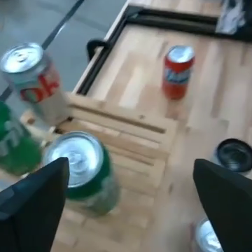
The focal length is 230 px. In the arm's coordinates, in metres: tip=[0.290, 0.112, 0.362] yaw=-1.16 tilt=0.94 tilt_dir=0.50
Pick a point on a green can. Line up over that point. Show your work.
Green can: pixel (84, 172)
Spot straight below the gripper: (140, 234)
Offset right in the image ≈ -0.042 m
Offset up in the image ≈ 0.031 m
Image right, in the arm's axes = (cos(yaw), sin(yaw)) = (cos(-1.16), sin(-1.16)) = (0.399, -0.917)
Image up, in the arm's axes = (-sin(yaw), cos(yaw)) = (0.917, 0.399)
Move = offset right × image right + offset up × image up = -0.042 × (0.399, -0.917) + 0.031 × (0.917, 0.399) = (0.012, 0.051) m
Goal = tip + move = (0.290, 0.112) + (0.012, 0.051) = (0.302, 0.163) m
Length of the move = √(0.012² + 0.051²) = 0.052 m
Already lined up (within 0.02 m)? 0.052 ≥ 0.02, so no
